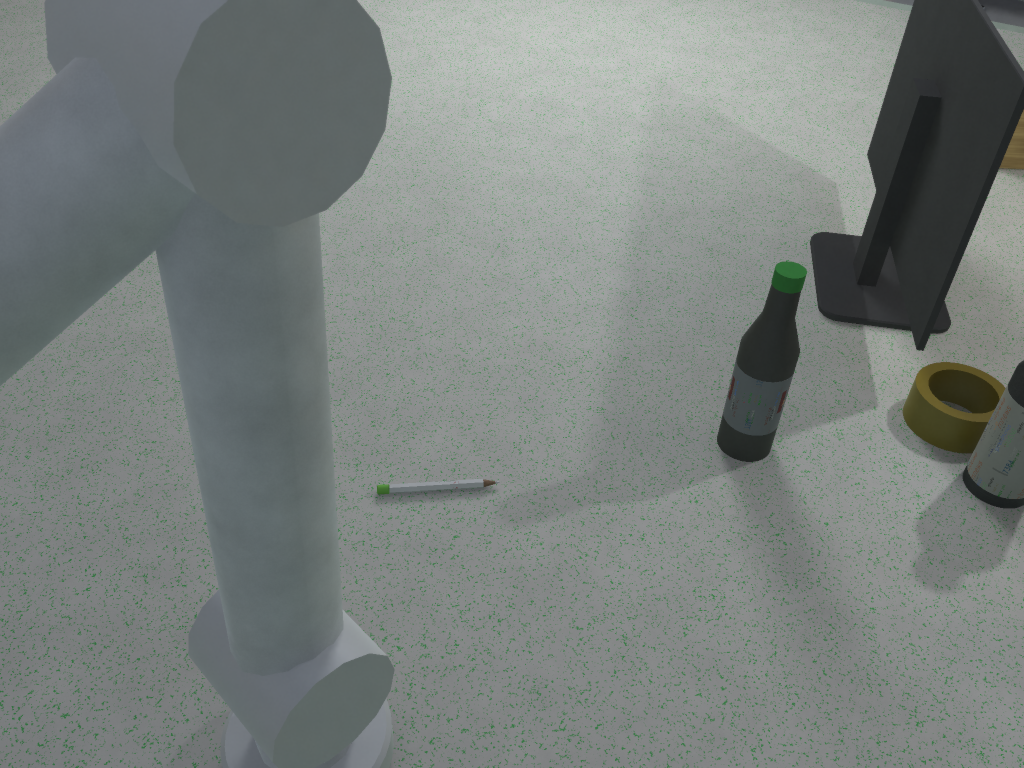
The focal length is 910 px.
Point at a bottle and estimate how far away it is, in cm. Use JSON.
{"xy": [763, 370], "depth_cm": 91.3}
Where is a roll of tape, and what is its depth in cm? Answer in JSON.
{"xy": [959, 392], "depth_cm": 106.8}
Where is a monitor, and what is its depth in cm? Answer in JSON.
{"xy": [925, 172], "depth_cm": 109.9}
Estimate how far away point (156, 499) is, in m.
0.928
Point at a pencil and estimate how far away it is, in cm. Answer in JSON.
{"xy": [434, 486], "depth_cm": 94.2}
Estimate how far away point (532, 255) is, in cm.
130.0
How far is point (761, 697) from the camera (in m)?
0.778
